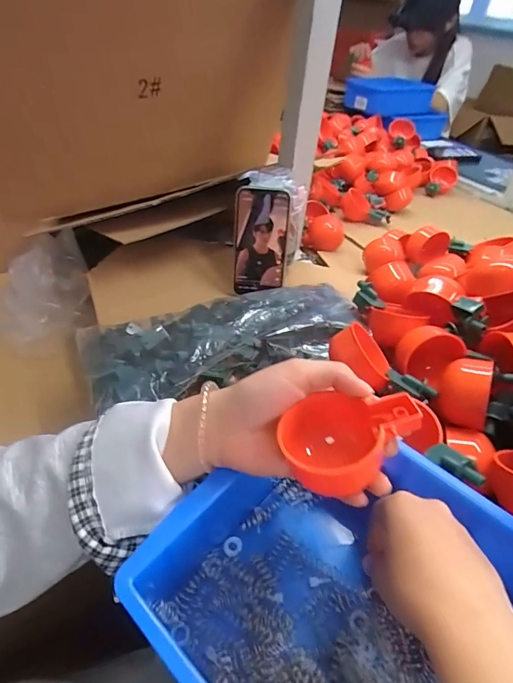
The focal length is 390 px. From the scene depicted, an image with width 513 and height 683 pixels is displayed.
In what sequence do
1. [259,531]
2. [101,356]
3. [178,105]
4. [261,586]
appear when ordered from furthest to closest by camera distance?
[178,105] → [101,356] → [259,531] → [261,586]

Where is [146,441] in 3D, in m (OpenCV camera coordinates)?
(-0.070, 0.064, 0.251)

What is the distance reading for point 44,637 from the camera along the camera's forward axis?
51.6 centimetres

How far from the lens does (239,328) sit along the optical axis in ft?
1.352

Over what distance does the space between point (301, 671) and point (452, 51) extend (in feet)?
6.378

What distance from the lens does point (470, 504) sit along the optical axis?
276 mm

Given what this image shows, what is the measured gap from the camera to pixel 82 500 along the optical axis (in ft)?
0.827

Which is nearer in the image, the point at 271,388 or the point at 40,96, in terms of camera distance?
the point at 271,388

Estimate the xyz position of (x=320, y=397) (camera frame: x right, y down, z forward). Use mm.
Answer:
(43, 38, 262)

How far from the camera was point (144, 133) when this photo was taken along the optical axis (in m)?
0.619

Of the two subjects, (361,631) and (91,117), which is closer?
(361,631)

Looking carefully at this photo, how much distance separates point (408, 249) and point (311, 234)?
16.4 centimetres

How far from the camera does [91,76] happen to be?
38.2 cm

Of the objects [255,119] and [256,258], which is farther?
[255,119]

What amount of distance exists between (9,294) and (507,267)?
659 mm

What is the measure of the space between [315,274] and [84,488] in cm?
47.6

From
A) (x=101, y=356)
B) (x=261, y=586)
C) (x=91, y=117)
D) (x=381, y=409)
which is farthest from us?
(x=91, y=117)

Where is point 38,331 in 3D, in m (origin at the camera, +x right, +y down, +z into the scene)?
(-0.318, -0.014, 0.570)

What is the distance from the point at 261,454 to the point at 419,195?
0.924 m

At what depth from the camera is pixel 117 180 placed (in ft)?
2.282

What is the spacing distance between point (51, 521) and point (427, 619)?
9.04 inches

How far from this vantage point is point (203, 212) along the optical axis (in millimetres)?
585

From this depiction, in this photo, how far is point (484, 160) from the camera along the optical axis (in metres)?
1.290
